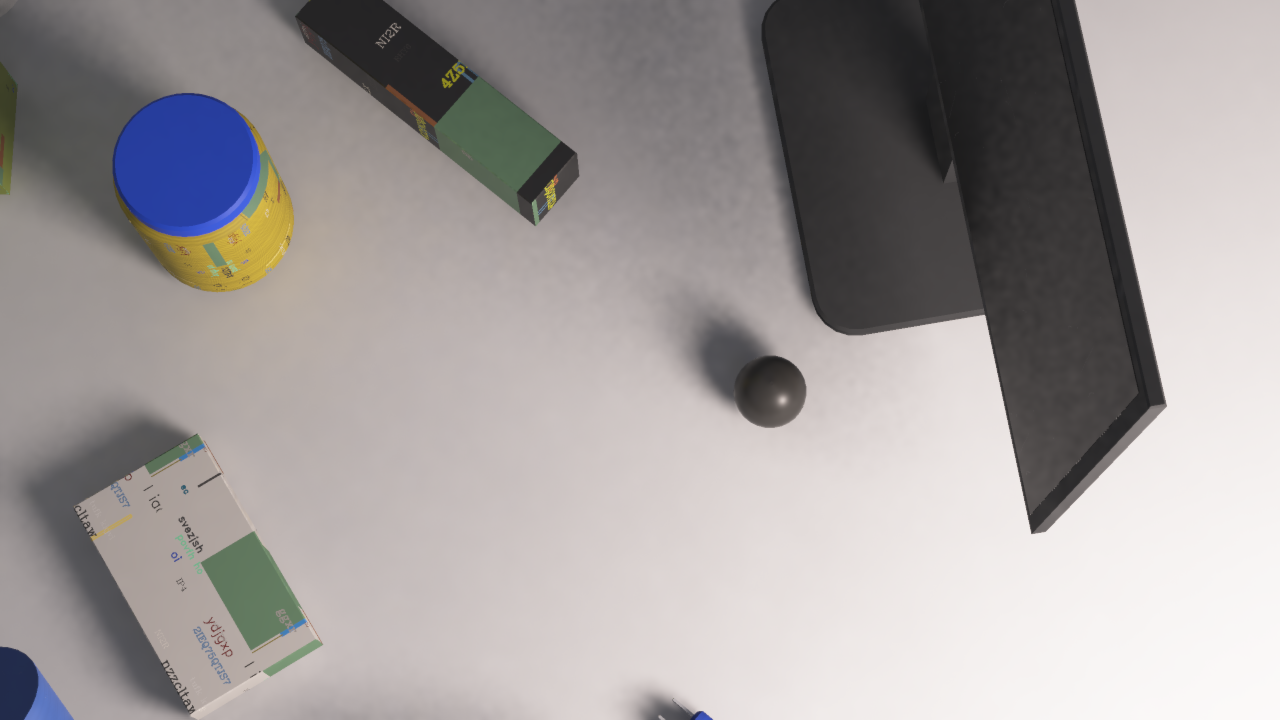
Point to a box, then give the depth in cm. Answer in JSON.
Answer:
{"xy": [443, 101], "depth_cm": 143.7}

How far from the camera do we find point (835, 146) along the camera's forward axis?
4.812 ft

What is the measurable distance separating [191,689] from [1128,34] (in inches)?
27.07

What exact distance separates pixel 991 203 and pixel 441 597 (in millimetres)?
401

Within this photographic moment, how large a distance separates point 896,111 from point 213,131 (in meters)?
0.412

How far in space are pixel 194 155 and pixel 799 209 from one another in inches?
14.24

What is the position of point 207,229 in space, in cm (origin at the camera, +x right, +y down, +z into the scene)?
(-24.0, -7.2, 134.4)

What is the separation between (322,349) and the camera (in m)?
1.450

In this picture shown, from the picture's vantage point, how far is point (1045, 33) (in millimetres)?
1073

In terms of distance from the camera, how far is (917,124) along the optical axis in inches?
57.86

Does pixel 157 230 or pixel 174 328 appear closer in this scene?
pixel 157 230

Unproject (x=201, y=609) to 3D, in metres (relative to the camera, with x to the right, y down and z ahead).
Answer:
(-0.251, 0.143, 1.387)

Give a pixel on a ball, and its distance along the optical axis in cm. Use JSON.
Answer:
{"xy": [770, 391], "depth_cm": 139.9}

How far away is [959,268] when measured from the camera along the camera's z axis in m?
1.449

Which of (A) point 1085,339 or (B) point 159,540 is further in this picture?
(B) point 159,540

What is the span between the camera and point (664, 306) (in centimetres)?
145.4

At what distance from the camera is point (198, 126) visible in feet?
4.432

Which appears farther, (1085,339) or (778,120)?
(778,120)

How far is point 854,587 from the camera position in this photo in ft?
4.641
